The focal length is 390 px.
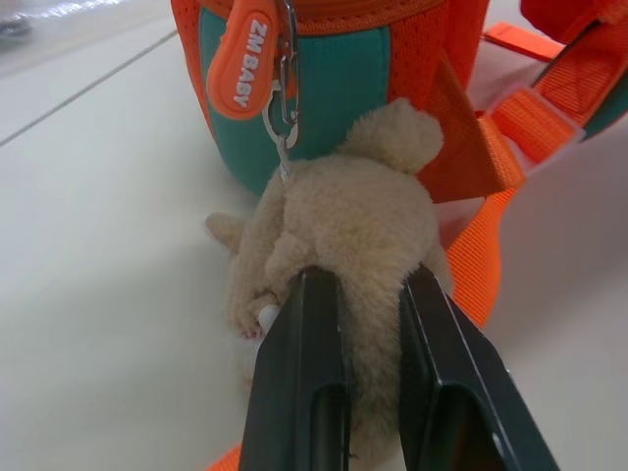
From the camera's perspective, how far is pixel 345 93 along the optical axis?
9.9cm

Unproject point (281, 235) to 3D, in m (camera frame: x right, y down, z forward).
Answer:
(-0.008, 0.000, 0.093)

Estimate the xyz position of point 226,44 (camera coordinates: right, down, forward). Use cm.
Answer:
(-1.8, -3.9, 7.8)

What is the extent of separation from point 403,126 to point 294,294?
52mm

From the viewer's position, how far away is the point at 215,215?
0.523ft

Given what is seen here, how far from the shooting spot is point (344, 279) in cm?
7.5

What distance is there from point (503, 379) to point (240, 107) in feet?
0.24

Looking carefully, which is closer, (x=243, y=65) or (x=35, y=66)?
(x=243, y=65)

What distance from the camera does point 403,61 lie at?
98mm

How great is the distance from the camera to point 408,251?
0.257ft

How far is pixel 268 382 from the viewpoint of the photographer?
62 millimetres

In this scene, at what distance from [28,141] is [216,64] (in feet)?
0.65

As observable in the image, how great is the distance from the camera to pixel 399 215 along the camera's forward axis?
0.274ft

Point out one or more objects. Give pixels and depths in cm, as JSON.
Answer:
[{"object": "plush toy", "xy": [339, 230], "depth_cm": 8.0}]

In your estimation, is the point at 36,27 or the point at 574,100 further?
the point at 36,27

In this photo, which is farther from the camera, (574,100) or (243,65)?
(574,100)

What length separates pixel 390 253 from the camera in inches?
3.00

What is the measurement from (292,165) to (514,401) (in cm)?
7.2
